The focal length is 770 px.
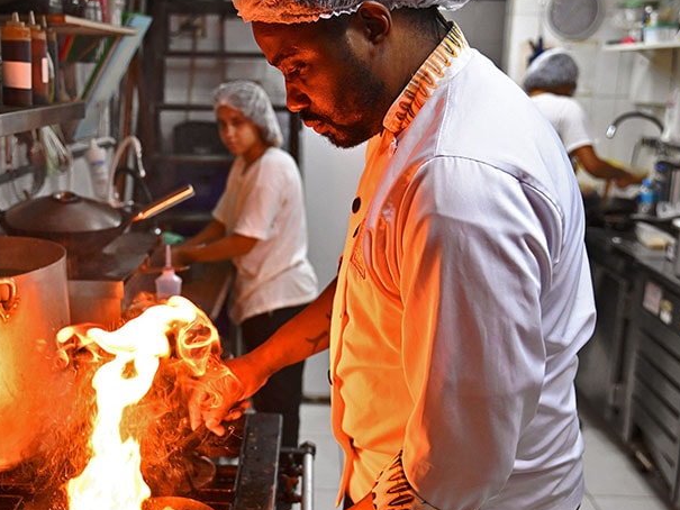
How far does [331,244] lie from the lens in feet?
13.5

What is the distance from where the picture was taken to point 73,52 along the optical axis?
292cm

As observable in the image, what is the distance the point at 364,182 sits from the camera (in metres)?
1.34

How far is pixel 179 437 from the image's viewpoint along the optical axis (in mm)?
1490

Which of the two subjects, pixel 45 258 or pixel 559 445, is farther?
pixel 45 258

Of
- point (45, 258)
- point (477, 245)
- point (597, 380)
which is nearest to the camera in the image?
point (477, 245)

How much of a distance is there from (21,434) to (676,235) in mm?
3383

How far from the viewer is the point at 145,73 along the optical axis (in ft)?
14.5

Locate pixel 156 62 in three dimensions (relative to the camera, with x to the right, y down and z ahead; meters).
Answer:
(-1.05, -1.11, 4.38)

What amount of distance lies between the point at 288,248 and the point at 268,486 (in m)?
1.86

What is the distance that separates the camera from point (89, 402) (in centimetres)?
142

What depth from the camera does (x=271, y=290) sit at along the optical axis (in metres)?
3.19

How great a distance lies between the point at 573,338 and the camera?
45.9 inches

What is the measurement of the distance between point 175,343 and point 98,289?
20.0 inches

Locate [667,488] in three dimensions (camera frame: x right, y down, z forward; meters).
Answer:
(1.35, 0.97, 3.25)

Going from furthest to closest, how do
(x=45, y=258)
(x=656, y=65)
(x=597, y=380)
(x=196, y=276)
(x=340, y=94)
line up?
(x=656, y=65), (x=597, y=380), (x=196, y=276), (x=45, y=258), (x=340, y=94)

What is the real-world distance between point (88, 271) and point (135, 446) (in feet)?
2.64

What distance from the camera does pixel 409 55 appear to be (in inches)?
43.9

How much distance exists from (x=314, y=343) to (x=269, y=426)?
0.75 ft

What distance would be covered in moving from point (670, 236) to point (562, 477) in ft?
9.47

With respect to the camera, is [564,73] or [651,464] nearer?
[651,464]

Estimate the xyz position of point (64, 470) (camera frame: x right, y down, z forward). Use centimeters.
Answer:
(-50, 39, 137)

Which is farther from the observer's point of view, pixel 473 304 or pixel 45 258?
pixel 45 258
